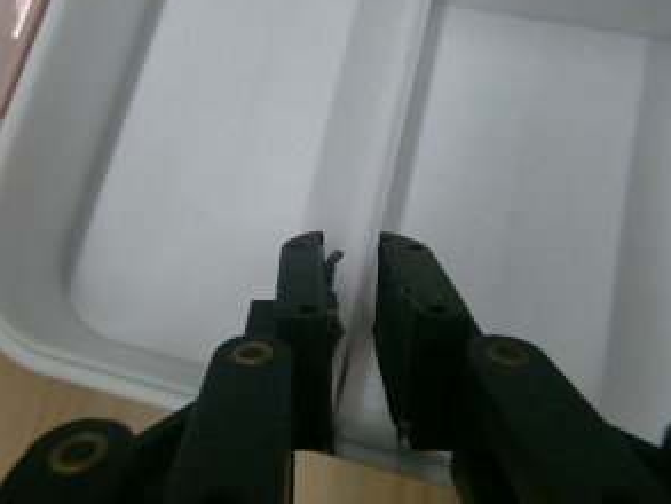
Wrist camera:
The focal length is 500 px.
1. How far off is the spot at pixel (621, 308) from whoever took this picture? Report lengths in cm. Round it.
Approximately 18 cm.
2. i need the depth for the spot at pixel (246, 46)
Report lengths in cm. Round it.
Close to 19 cm.
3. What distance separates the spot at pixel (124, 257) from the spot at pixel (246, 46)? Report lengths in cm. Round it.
Somewhere around 9 cm.
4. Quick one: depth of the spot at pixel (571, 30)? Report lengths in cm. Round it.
20 cm from the camera.
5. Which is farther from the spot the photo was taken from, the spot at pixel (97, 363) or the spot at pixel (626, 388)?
The spot at pixel (626, 388), it's more distant.
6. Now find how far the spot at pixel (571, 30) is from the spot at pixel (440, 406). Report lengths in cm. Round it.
The distance is about 18 cm.
